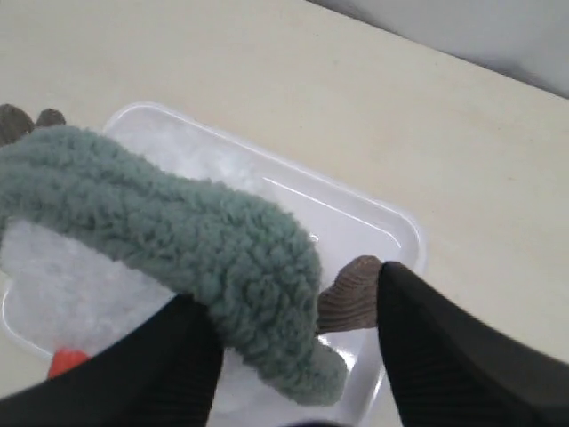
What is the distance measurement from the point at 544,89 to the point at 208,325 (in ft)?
1.248

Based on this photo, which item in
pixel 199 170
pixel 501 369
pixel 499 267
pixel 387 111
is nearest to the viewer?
pixel 501 369

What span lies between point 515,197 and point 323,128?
0.511 feet

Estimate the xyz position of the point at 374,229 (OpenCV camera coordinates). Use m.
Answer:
(0.068, 0.024, 0.328)

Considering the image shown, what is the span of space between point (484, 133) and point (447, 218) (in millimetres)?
79

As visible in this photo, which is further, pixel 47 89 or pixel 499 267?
pixel 47 89

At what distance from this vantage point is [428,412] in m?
0.084

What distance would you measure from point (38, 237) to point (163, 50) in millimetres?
278

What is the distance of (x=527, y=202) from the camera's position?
0.336m

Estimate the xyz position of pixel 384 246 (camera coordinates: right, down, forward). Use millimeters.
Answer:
(75, 37, 324)

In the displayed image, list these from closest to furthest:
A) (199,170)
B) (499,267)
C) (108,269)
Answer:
1. (108,269)
2. (199,170)
3. (499,267)

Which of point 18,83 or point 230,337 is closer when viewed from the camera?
point 230,337

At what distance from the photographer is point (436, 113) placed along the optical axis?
359 mm

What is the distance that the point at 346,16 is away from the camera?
38.9 centimetres

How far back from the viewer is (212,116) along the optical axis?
0.358 metres

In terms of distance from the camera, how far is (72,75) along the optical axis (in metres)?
0.370

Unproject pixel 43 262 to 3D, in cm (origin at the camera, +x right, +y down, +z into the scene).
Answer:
(-7.6, 2.1, 14.0)

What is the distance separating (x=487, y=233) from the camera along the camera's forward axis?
32.8 cm

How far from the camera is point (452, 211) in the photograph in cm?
33.4

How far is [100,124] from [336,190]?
197 millimetres

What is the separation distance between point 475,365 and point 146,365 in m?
0.051

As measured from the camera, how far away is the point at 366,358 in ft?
0.981

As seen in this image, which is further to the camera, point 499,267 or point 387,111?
point 387,111
